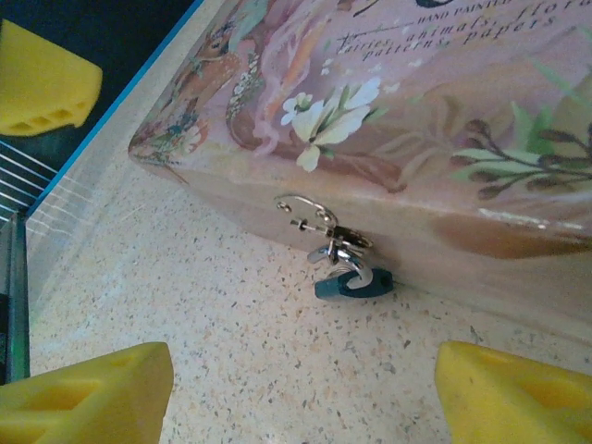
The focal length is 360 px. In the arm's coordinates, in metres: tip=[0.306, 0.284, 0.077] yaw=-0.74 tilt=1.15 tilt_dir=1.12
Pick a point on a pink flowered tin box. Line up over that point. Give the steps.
Pink flowered tin box: at (432, 119)
Going straight down, the gripper lands at: (395, 397)
Offset right in the image ≈ 0.048 m
Offset up in the image ≈ 0.042 m
Image right, in the arm's axes = (cos(yaw), sin(yaw)) = (cos(-0.74), sin(-0.74)) = (0.738, -0.674)
Image up, in the arm's axes = (-sin(yaw), cos(yaw)) = (0.674, 0.738)
Move = offset right × image right + offset up × image up = 0.048 × (0.738, -0.674) + 0.042 × (0.674, 0.738) = (0.064, -0.001) m
Target = tip + move = (0.306, 0.284) + (0.064, -0.001) = (0.370, 0.283) m
Distance to move = √(0.064² + (-0.001)²) = 0.064 m
Lined up before the move (within 0.02 m)? 0.064 ≥ 0.02, so no
